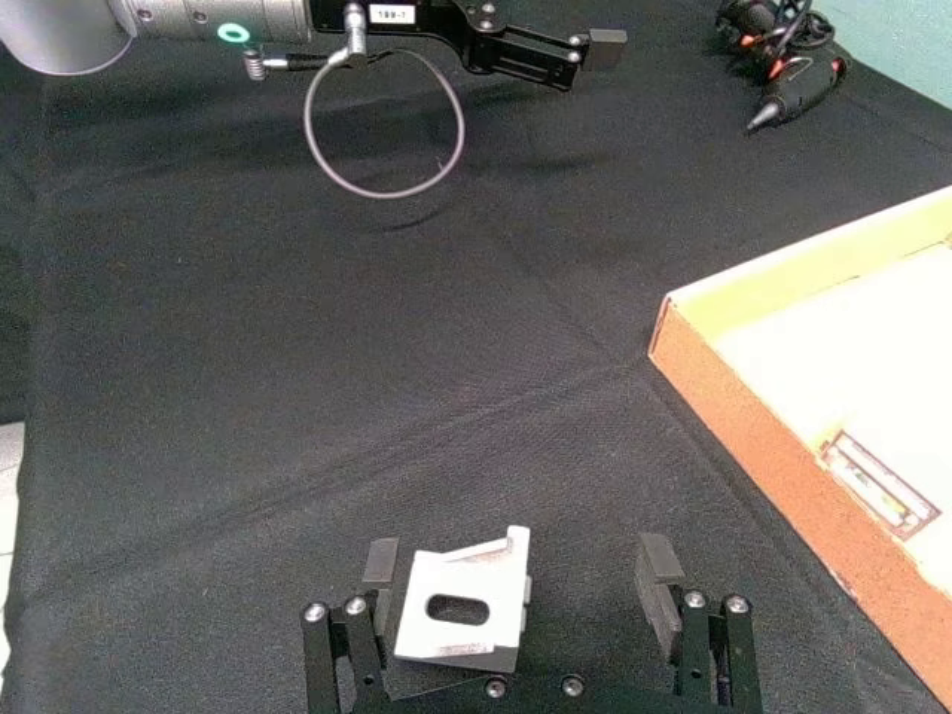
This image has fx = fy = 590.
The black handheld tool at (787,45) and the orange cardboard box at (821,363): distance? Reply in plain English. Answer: The orange cardboard box at (821,363) lies at a distance from the black handheld tool at (787,45) of about 0.271m.
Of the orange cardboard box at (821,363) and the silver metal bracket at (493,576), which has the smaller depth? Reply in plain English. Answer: The nearer to the camera, of the orange cardboard box at (821,363) and the silver metal bracket at (493,576), is the silver metal bracket.
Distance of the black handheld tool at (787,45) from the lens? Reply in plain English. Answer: The black handheld tool at (787,45) appears at a camera distance of 0.410m.
